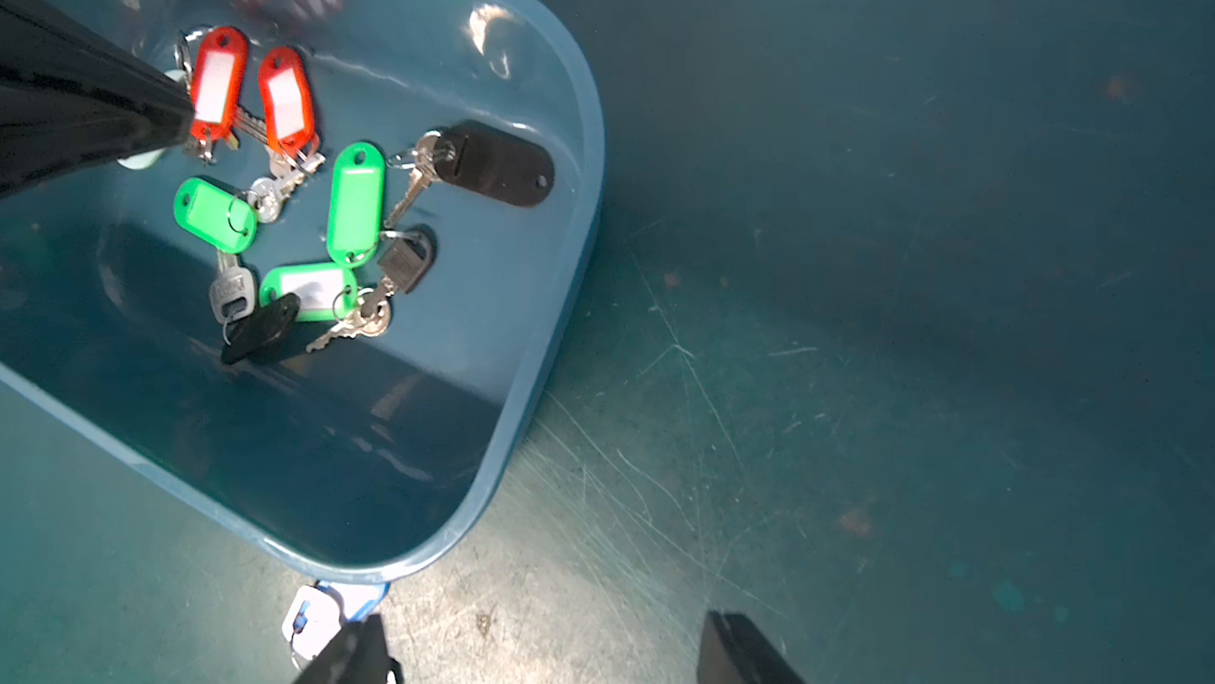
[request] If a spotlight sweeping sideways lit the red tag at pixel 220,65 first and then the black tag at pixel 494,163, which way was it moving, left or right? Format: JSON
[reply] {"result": "right"}
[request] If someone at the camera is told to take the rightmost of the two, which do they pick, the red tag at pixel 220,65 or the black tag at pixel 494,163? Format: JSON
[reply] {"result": "the black tag"}
